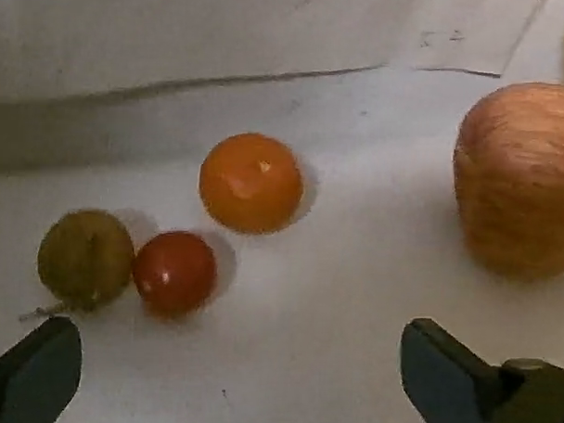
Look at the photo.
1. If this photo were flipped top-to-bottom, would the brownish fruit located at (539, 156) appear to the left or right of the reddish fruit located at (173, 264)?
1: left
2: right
2
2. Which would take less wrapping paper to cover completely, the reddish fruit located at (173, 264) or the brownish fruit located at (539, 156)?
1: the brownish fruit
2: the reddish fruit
2
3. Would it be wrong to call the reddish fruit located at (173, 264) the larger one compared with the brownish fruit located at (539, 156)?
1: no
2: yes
2
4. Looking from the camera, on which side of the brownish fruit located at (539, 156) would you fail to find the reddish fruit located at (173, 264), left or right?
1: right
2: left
1
